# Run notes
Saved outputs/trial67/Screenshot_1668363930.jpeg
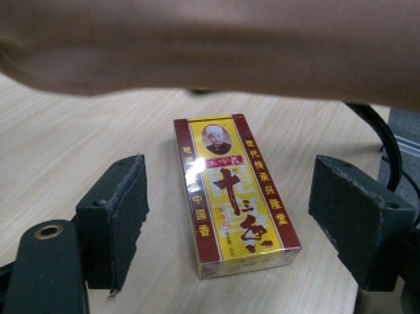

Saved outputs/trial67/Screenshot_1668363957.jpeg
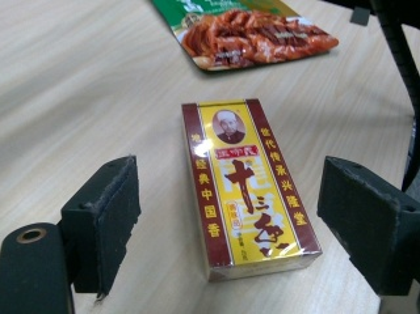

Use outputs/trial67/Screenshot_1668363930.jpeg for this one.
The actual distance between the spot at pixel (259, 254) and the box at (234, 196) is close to 3.8 cm.
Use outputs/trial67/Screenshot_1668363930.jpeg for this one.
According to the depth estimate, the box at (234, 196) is 17.9 cm from the camera.
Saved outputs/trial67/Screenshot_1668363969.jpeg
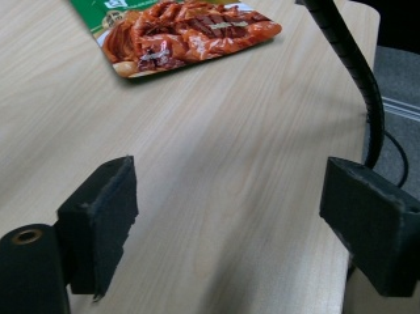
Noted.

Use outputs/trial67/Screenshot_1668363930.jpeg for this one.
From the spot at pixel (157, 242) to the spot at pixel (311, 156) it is 14.7 cm.
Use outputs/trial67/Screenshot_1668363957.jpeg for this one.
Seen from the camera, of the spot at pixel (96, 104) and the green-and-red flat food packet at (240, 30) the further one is the green-and-red flat food packet at (240, 30).
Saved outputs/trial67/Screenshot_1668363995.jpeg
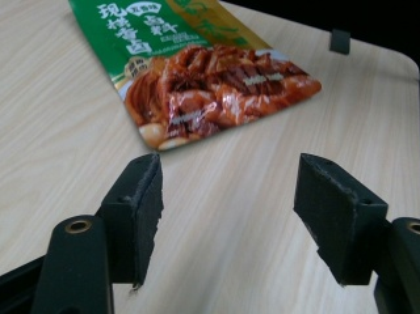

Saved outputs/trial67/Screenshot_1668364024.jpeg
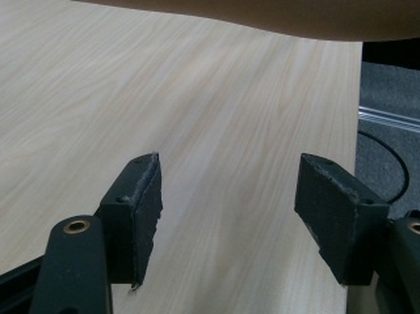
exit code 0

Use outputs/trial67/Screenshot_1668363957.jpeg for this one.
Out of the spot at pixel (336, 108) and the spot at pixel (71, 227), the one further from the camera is the spot at pixel (336, 108).
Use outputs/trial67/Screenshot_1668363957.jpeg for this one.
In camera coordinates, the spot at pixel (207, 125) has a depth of 19.2 cm.
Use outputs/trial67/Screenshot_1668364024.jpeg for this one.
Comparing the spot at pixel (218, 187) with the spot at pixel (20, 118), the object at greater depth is the spot at pixel (20, 118).
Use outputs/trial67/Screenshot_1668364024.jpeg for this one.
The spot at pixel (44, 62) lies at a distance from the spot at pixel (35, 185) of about 18.0 cm.
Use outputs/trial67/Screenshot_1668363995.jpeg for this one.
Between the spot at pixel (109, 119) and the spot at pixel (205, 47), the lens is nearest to the spot at pixel (109, 119).
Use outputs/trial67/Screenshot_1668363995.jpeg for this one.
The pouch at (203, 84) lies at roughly 23.2 cm from the camera.
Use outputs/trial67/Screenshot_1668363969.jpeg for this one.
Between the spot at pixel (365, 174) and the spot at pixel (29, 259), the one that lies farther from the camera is the spot at pixel (365, 174).
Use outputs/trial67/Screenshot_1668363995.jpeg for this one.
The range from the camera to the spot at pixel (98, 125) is 21.3 cm.
